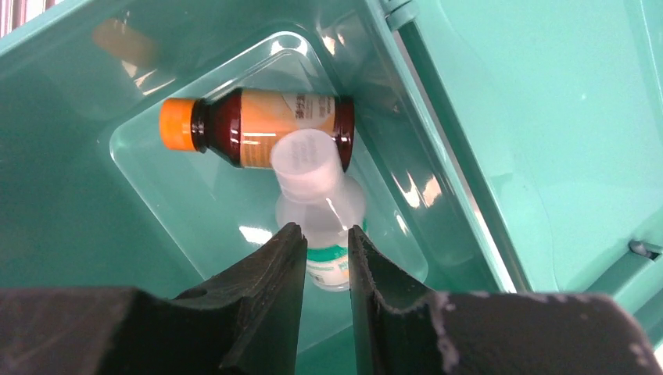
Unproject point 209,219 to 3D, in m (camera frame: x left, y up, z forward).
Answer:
(0.085, -0.019, 0.225)

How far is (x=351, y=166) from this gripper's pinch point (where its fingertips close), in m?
0.083

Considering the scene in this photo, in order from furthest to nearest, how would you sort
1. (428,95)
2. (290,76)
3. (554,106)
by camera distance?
1. (290,76)
2. (554,106)
3. (428,95)

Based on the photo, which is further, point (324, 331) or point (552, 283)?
point (324, 331)

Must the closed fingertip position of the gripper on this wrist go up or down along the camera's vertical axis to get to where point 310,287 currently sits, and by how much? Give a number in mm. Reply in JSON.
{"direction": "down", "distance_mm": 54}

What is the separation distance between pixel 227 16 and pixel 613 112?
0.187 m

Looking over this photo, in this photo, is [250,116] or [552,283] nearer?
[552,283]

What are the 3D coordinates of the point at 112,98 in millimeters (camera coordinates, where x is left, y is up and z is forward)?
(112, 47, 168)

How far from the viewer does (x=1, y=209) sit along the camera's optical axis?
0.446ft

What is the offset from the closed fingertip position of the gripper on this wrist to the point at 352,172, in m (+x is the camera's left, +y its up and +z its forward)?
(-0.015, 0.029, 0.076)

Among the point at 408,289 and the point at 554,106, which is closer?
the point at 408,289

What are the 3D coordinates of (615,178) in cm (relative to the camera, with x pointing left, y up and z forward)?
(-13.7, 0.6, 16.4)

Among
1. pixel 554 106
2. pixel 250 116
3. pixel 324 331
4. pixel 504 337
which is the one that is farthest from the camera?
pixel 324 331

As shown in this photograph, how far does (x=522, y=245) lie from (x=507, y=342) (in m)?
0.115

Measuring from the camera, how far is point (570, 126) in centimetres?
15.2

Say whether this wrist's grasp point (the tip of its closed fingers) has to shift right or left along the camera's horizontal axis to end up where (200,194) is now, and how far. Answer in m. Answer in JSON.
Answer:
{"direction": "left", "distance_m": 0.084}

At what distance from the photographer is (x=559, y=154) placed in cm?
15.2

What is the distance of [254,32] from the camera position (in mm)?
196

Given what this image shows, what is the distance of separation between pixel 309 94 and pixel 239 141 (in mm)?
44

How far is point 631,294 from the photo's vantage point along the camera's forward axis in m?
0.159

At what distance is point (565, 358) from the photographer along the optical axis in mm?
29

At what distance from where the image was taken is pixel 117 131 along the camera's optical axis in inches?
8.06

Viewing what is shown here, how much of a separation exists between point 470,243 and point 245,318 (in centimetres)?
9.6

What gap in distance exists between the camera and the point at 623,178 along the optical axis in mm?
165

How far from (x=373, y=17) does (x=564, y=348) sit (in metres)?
0.088

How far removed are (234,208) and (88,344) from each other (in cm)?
20.0

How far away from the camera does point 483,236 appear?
4.76 inches
